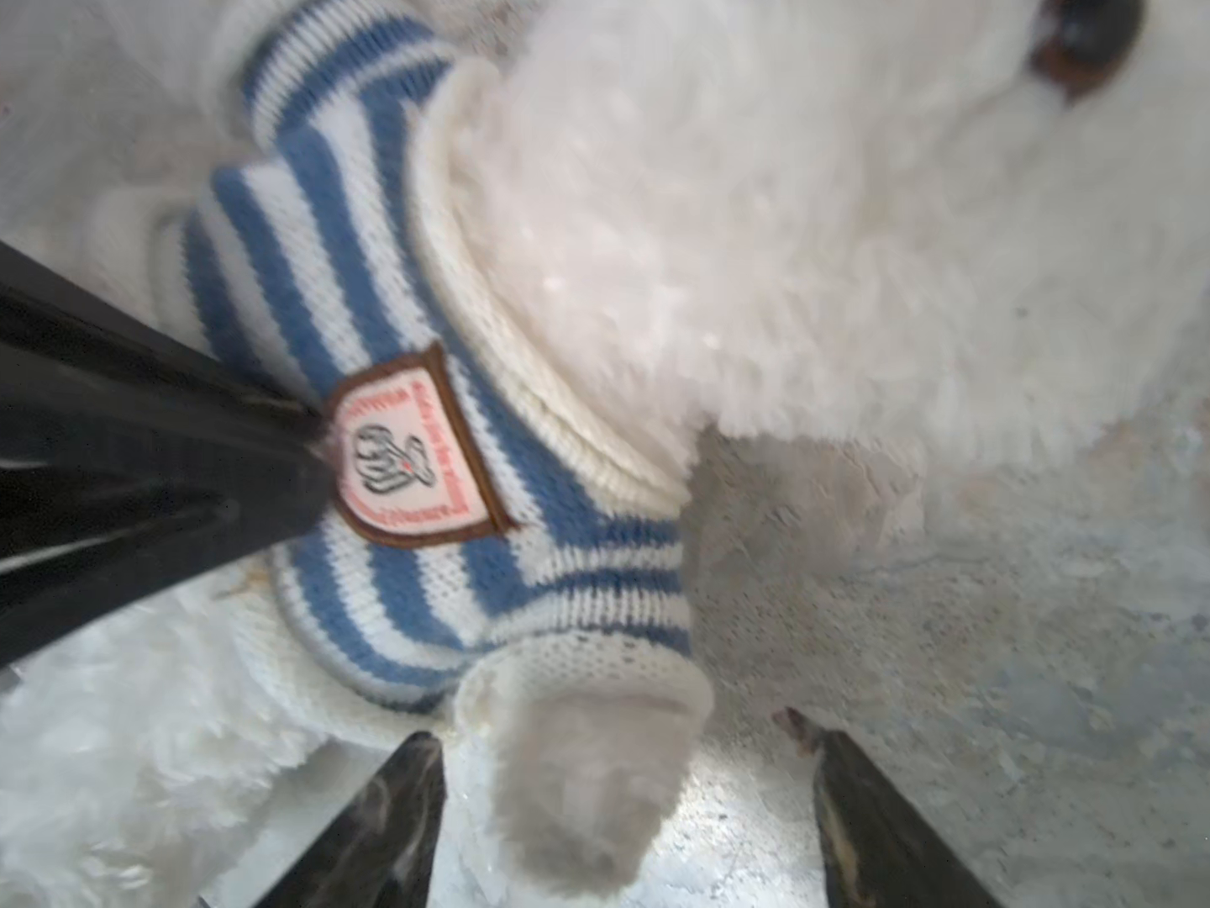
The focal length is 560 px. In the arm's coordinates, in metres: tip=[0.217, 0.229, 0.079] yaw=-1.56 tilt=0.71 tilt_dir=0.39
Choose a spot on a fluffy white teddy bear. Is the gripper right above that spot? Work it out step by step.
Fluffy white teddy bear: pixel (856, 166)
Going straight down, the gripper lands at: (621, 754)
Gap right in the image ≈ 0.042 m
Gap up in the image ≈ 0.081 m
Image right, in the arm's axes = (cos(yaw), sin(yaw)) = (cos(-1.56), sin(-1.56)) = (0.011, -1.000)
Image up, in the arm's axes = (-sin(yaw), cos(yaw)) = (1.000, 0.011)
Move = gap right × image right + gap up × image up = 0.042 × (0.011, -1.000) + 0.081 × (1.000, 0.011) = (0.081, -0.041) m
New position = tip + move = (0.217, 0.229) + (0.081, -0.041) = (0.298, 0.188) m
Distance to move = √(0.081² + (-0.041)²) = 0.091 m
Lined up (within 0.02 m)? 0.091 ≥ 0.02, so no
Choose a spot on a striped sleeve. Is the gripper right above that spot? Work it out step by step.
Striped sleeve: pixel (357, 34)
Going straight down, the gripper lands at: (621, 754)
Gap right in the image ≈ -0.044 m
Gap up in the image ≈ 0.124 m
Image right, in the arm's axes = (cos(yaw), sin(yaw)) = (cos(-1.56), sin(-1.56)) = (0.011, -1.000)
Image up, in the arm's axes = (-sin(yaw), cos(yaw)) = (1.000, 0.011)
Move = gap right × image right + gap up × image up = -0.044 × (0.011, -1.000) + 0.124 × (1.000, 0.011) = (0.124, 0.045) m
New position = tip + move = (0.217, 0.229) + (0.124, 0.045) = (0.341, 0.274) m
Distance to move = √(0.124² + 0.045²) = 0.132 m
Lined up (within 0.02 m)? 0.132 ≥ 0.02, so no
